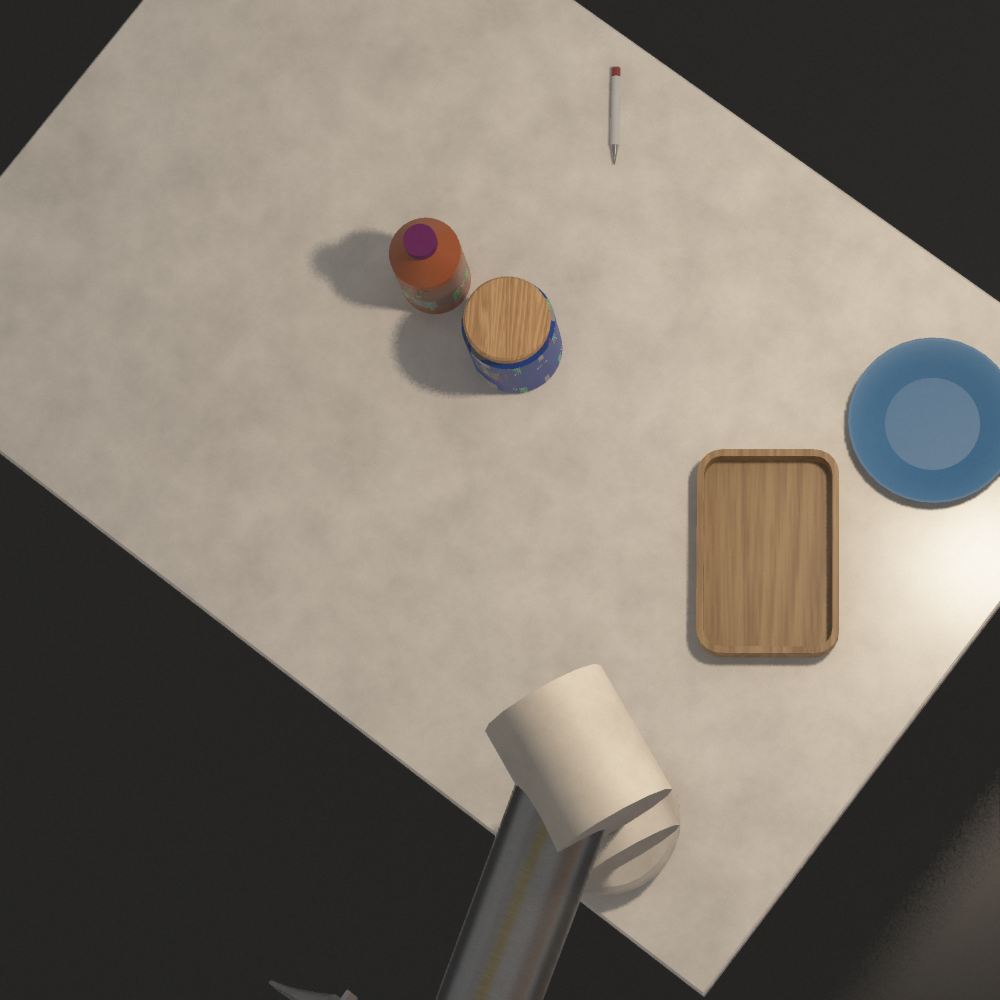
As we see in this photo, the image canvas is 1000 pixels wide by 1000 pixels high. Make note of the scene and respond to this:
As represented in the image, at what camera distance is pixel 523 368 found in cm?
306.0

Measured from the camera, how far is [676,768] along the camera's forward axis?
120.89 inches

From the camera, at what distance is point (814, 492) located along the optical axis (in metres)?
3.106

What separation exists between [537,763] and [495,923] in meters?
0.135

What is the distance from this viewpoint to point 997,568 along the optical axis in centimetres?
308.1

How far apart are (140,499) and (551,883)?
71.1cm

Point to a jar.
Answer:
(512, 334)

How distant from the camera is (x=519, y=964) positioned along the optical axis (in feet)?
8.694

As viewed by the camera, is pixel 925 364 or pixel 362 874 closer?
pixel 925 364

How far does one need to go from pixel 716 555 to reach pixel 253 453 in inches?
17.31

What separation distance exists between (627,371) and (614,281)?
0.087 metres

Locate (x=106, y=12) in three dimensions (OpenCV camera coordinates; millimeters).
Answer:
(-493, -610, 4272)

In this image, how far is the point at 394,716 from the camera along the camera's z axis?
3.102 metres

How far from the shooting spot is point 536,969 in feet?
8.719

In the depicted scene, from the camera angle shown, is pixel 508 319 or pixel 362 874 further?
pixel 362 874

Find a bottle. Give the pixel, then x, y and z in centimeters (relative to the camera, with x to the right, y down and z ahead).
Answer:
(430, 265), at (-6.2, -21.0, 306.3)

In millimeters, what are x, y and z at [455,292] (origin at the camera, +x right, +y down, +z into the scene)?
(-41, -190, 3131)

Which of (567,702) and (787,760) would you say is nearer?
(567,702)

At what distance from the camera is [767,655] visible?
307.2 centimetres
